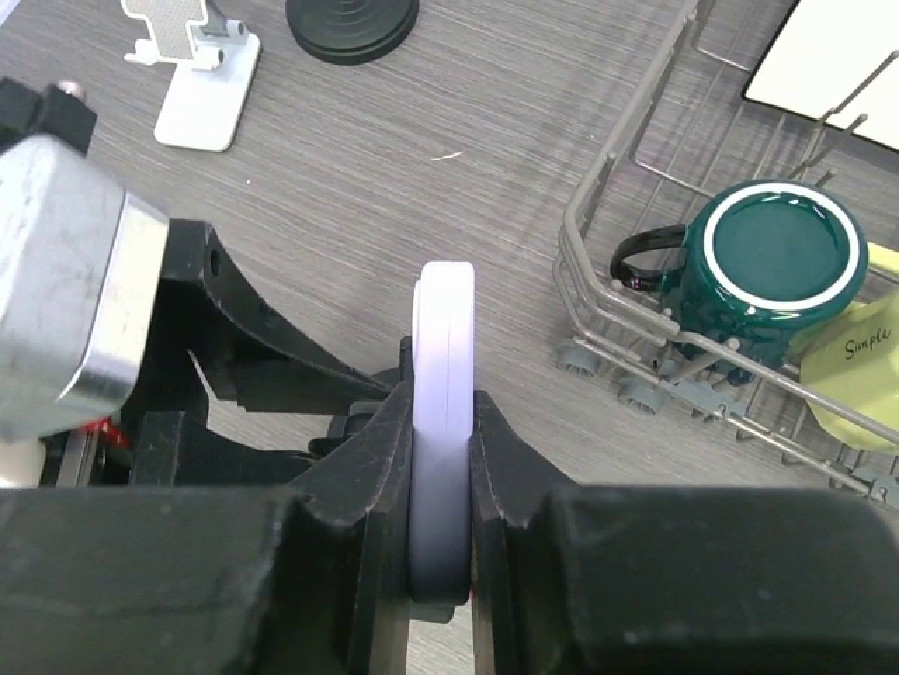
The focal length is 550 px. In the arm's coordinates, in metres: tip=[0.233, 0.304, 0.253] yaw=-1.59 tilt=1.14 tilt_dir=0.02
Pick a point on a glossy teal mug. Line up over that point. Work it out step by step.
Glossy teal mug: pixel (780, 253)
Spot straight below the gripper: (441, 403)
Offset right in the picture ~ 0.151 m
Offset up in the picture ~ 0.087 m
Picture right, in the arm's axes = (cos(yaw), sin(yaw)) = (cos(-1.59), sin(-1.59)) = (-0.019, -1.000)
Picture up, in the arm's axes = (-sin(yaw), cos(yaw)) = (1.000, -0.019)
Move = offset right * picture right + offset up * picture up = 0.151 * (-0.019, -1.000) + 0.087 * (1.000, -0.019) = (0.084, -0.153) m
Target = tip + move = (0.233, 0.304) + (0.084, -0.153) = (0.317, 0.151) m
Length of the move = sqrt(0.084**2 + (-0.153)**2) = 0.175 m
Lined up to begin with (within 0.02 m)? 0.175 >= 0.02, so no
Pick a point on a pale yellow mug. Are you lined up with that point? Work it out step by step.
Pale yellow mug: pixel (857, 366)
Spot straight below the gripper: (441, 403)
Offset right in the picture ~ 0.196 m
Offset up in the picture ~ 0.037 m
Picture right, in the arm's axes = (cos(yaw), sin(yaw)) = (cos(-1.59), sin(-1.59)) = (-0.019, -1.000)
Picture up, in the arm's axes = (-sin(yaw), cos(yaw)) = (1.000, -0.019)
Move = offset right * picture right + offset up * picture up = 0.196 * (-0.019, -1.000) + 0.037 * (1.000, -0.019) = (0.033, -0.197) m
Target = tip + move = (0.233, 0.304) + (0.033, -0.197) = (0.266, 0.107) m
Length of the move = sqrt(0.033**2 + (-0.197)**2) = 0.200 m
Lined up (within 0.02 m)? 0.200 >= 0.02, so no
